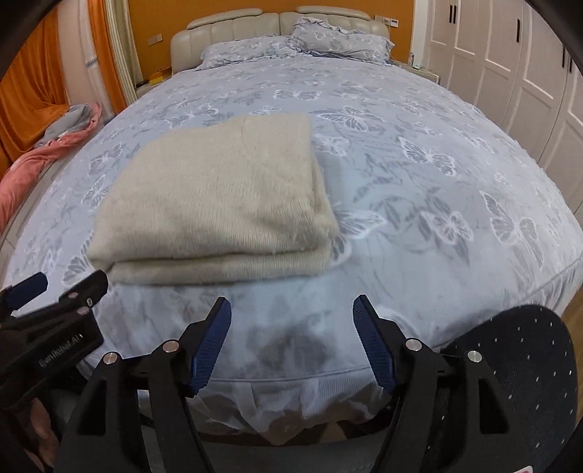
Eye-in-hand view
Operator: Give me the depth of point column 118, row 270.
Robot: about 0.18 m
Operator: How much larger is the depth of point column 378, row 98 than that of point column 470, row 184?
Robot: about 0.23 m
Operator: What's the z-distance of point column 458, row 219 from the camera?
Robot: about 0.23 m
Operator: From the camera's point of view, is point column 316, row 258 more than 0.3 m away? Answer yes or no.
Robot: no
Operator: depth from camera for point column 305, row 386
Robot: about 0.16 m
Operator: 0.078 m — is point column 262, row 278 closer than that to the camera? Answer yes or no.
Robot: no
